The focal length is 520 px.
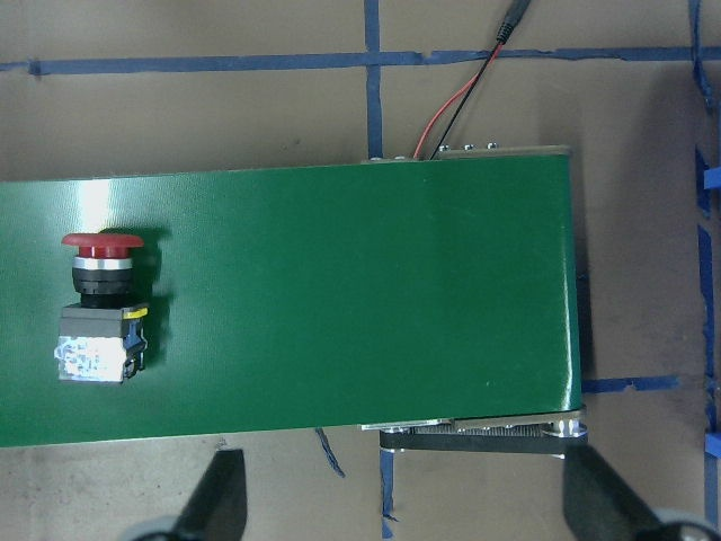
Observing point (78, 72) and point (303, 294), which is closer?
point (303, 294)

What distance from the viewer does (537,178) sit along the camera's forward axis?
30.6 centimetres

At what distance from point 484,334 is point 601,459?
0.173 m

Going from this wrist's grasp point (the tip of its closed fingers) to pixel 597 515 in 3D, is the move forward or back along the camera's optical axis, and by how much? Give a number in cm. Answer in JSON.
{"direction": "back", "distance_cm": 3.6}

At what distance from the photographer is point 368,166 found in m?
0.300

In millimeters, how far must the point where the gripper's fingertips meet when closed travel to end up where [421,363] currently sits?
147

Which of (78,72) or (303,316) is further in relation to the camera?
(78,72)

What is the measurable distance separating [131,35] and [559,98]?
1.008 ft

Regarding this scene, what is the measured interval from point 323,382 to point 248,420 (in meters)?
0.049

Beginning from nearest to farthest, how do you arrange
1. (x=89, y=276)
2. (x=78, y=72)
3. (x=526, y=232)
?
(x=89, y=276)
(x=526, y=232)
(x=78, y=72)

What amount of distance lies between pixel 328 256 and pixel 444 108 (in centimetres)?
14.9

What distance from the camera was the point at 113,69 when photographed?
1.195 feet

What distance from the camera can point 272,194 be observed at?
0.987ft

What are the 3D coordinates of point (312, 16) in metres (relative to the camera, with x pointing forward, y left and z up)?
(0.369, 0.039, 0.178)

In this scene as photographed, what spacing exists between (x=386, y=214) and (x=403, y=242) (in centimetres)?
1.9

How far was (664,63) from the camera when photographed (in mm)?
378

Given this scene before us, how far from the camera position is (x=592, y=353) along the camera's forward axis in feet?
1.247

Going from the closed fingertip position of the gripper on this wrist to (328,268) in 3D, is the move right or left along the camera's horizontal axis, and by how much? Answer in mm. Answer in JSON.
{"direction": "left", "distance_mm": 33}

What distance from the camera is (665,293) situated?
38.1 centimetres

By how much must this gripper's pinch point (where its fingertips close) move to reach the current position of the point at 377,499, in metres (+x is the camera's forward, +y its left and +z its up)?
(0.217, 0.003, -0.108)

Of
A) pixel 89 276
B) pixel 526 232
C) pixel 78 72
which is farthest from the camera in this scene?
pixel 78 72

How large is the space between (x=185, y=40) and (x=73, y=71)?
0.081 metres

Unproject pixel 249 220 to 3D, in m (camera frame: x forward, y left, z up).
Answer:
(0.302, 0.068, 0.027)

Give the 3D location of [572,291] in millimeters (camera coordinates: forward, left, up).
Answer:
(311, -123, -15)

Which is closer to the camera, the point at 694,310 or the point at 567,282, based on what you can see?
the point at 567,282

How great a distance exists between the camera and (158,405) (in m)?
0.300

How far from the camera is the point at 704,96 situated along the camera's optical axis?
37.9 cm
